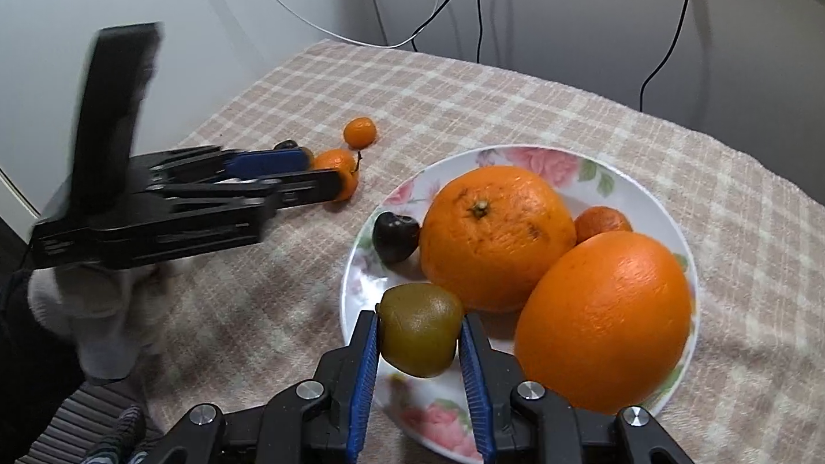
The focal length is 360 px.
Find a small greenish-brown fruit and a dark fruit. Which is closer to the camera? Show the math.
Small greenish-brown fruit: pixel (420, 317), depth ≈ 11.7 cm
Dark fruit: pixel (395, 236), depth ≈ 17.6 cm
Comparison: 11.7 < 17.6
Closer to the camera: small greenish-brown fruit
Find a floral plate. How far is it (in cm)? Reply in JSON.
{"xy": [430, 408], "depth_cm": 13.5}
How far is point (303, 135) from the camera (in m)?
0.328
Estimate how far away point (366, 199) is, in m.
0.257
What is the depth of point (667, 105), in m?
0.354
